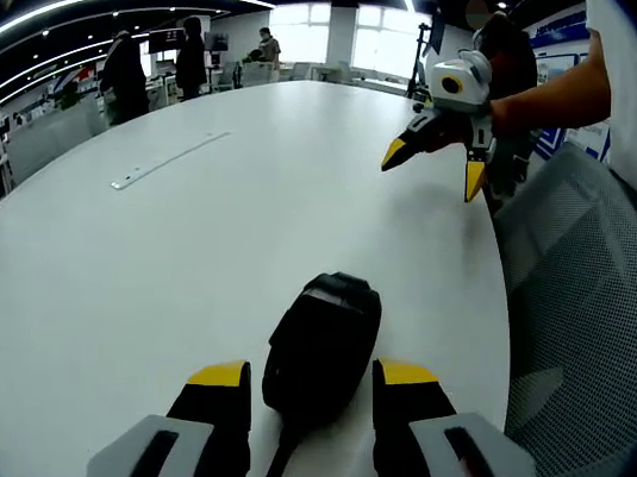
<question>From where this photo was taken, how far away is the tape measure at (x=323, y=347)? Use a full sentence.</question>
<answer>Relative to the camera, the tape measure at (x=323, y=347) sits at a depth of 4.0 in.</answer>
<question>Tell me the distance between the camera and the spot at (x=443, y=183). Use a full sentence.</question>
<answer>The camera sees the spot at (x=443, y=183) at a depth of 16.8 in.</answer>
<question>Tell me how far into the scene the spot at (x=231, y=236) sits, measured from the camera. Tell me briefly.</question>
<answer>The camera depth at the spot at (x=231, y=236) is 10.6 in.</answer>
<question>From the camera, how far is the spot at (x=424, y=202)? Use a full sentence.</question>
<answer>The distance between the lens and the spot at (x=424, y=202) is 14.2 in.</answer>
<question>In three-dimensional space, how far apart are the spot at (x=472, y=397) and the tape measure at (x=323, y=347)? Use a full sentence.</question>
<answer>Measured point to point, the spot at (x=472, y=397) and the tape measure at (x=323, y=347) are 6.0 in apart.</answer>
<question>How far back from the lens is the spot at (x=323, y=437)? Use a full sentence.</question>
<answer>Measured from the camera, the spot at (x=323, y=437) is 5.1 in away.</answer>
